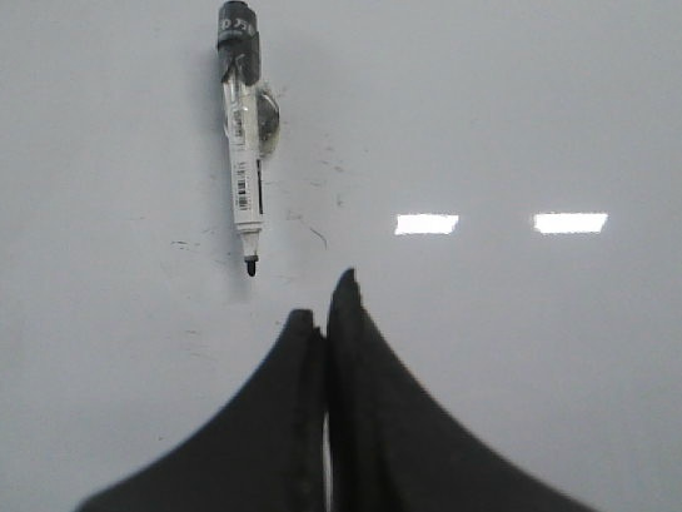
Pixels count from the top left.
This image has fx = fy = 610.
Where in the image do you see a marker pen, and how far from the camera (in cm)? (243,153), 30.0 centimetres
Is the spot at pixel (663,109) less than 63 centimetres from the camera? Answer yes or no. Yes.
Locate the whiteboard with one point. (556,90)
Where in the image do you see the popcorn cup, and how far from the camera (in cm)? The camera can't see the popcorn cup from here.
